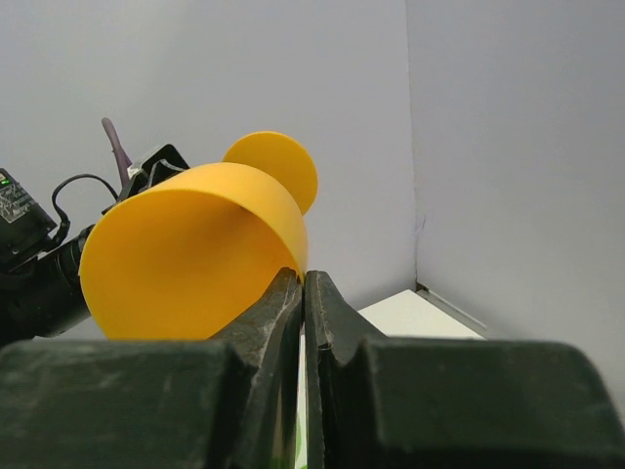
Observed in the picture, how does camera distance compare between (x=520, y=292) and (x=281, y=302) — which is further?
(x=520, y=292)

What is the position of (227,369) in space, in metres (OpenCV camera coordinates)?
(-0.007, 0.012, 0.033)

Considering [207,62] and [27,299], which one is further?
[207,62]

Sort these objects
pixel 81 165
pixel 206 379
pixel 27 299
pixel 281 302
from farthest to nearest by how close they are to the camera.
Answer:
pixel 81 165
pixel 27 299
pixel 281 302
pixel 206 379

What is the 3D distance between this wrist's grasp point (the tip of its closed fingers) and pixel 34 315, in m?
0.238

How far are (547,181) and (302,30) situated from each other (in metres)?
0.456

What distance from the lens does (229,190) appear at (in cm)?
13.4

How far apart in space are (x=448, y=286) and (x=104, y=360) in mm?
897

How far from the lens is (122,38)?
53.2 centimetres

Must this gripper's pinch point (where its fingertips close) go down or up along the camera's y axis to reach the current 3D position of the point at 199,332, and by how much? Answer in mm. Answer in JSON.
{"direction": "down", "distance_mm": 24}

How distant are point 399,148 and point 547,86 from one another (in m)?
0.313

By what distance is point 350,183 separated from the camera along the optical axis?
78.1 cm

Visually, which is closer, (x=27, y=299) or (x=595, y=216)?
(x=27, y=299)

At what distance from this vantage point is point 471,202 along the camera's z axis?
2.364 ft

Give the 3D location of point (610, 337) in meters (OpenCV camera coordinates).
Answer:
(0.443, 0.156, 0.559)

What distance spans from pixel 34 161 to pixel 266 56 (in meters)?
0.380

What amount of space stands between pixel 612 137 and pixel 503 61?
0.189m

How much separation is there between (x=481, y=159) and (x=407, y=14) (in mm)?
307

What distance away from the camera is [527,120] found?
567mm

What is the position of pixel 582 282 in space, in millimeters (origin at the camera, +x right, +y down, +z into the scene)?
(410, 77, 571)

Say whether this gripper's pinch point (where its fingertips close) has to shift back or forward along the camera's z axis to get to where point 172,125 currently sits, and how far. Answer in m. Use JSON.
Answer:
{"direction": "forward", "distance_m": 0.450}

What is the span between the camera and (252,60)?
61.8cm

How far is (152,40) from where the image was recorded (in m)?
0.549

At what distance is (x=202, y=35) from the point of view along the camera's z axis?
0.575 metres

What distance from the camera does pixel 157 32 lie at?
1.798 feet

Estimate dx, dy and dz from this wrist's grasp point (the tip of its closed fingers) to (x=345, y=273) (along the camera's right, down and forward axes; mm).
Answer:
(81, 74, 708)

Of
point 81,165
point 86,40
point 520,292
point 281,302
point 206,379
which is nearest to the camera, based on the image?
point 206,379
